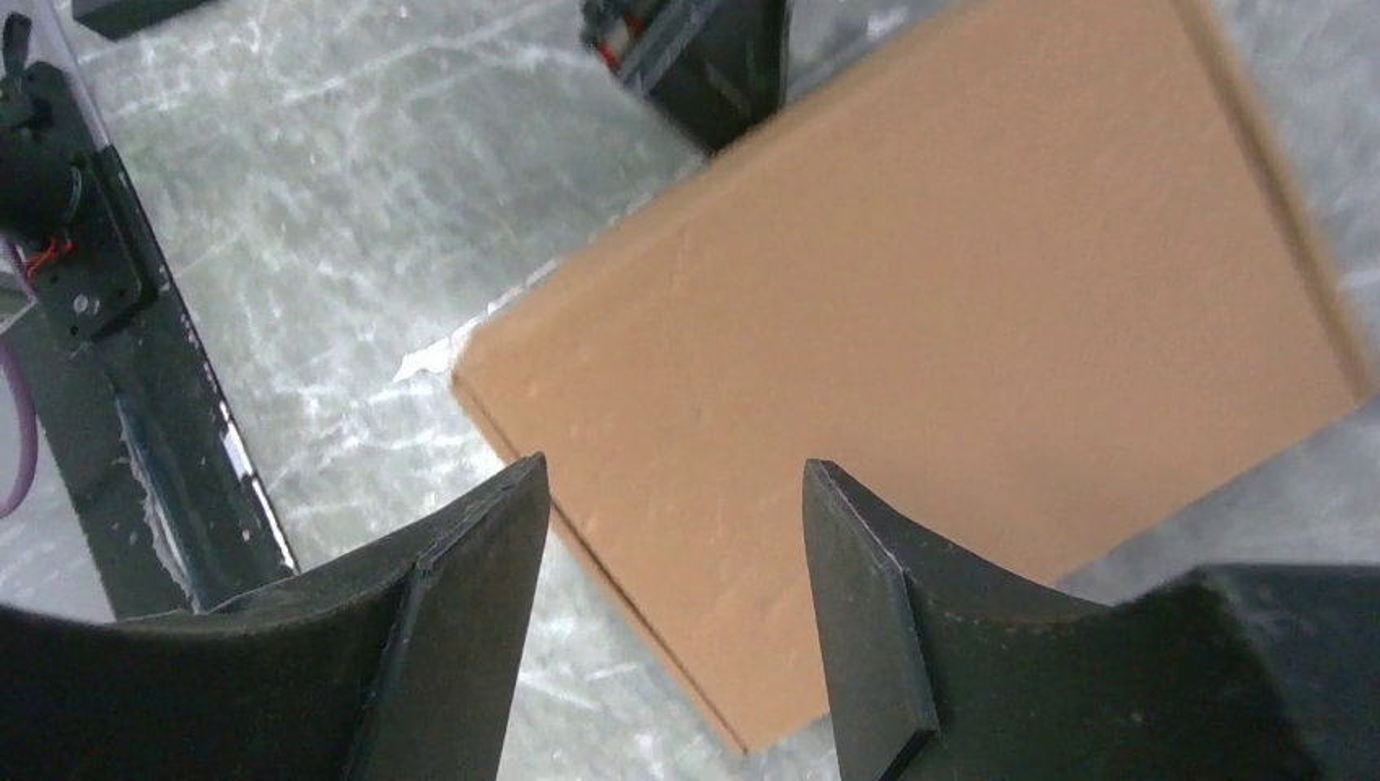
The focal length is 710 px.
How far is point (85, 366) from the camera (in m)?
0.439
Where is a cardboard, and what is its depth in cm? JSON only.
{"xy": [980, 293], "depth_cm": 22.7}
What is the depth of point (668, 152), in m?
0.368
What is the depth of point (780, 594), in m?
0.252
